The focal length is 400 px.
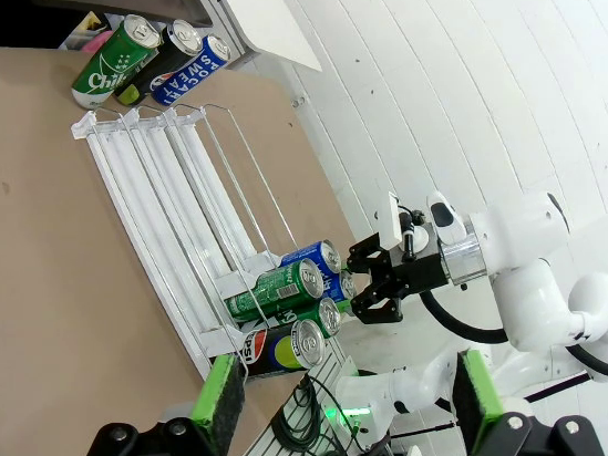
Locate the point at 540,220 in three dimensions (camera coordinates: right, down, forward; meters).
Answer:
(0.301, -0.010, 0.449)

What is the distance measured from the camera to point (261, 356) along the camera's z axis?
424 millimetres

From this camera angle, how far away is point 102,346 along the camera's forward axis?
14.29 inches

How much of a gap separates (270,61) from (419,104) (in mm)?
777

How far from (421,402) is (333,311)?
51.0 centimetres

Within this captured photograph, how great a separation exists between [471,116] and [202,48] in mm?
1417

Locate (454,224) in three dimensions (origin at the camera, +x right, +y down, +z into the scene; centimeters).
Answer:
(19.0, -0.5, 48.4)

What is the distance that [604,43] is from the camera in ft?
4.238

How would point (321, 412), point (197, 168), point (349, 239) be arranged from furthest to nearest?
point (349, 239), point (321, 412), point (197, 168)

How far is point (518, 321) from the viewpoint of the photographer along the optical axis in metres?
0.464

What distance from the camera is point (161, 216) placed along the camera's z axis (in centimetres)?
49.4

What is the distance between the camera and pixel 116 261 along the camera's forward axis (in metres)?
0.418

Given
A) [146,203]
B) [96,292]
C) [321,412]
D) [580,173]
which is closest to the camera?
[96,292]

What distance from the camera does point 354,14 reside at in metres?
1.700

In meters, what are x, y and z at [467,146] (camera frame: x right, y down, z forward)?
(0.721, -0.358, 1.644)

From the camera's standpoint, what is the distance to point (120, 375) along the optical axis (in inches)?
14.44

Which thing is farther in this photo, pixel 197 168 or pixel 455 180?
pixel 455 180

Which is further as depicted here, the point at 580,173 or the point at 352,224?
the point at 352,224

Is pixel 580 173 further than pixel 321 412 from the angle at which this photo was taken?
Yes

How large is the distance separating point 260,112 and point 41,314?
0.669 metres

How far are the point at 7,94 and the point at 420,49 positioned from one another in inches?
65.71

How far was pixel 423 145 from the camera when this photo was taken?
5.666 feet

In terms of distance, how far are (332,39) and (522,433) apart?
194.6 cm
